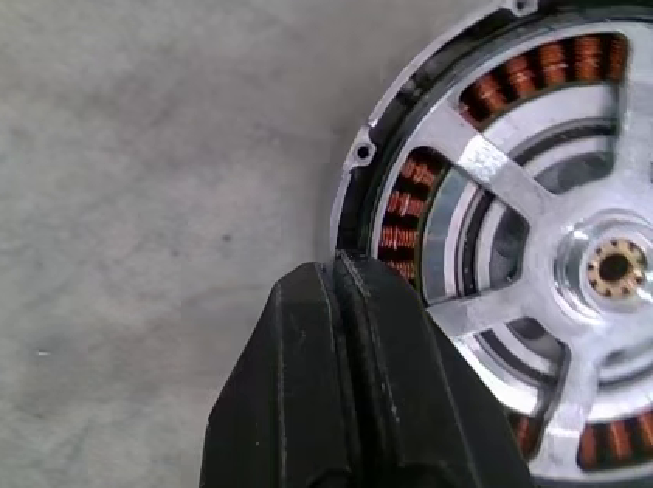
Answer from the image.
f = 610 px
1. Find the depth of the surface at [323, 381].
approx. 6.6 cm
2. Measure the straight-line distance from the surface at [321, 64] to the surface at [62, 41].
approx. 5.4 cm
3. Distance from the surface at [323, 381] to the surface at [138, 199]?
approx. 6.9 cm
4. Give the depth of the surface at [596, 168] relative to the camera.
approx. 12.0 cm
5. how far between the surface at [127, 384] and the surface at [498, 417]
approx. 7.8 cm
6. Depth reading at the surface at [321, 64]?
approx. 13.4 cm
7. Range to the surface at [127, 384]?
approx. 11.9 cm
